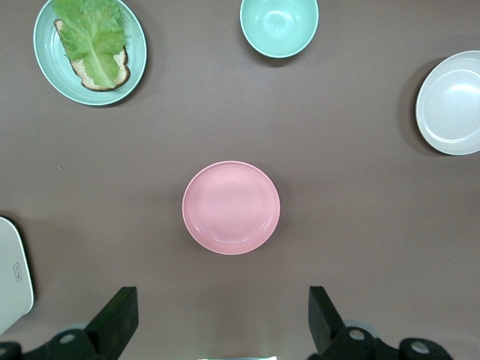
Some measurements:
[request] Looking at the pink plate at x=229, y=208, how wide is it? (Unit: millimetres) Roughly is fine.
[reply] 196 mm.
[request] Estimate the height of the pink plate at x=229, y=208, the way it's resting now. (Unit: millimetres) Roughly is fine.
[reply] 19 mm.
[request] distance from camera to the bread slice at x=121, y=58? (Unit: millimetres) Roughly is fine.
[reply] 534 mm.
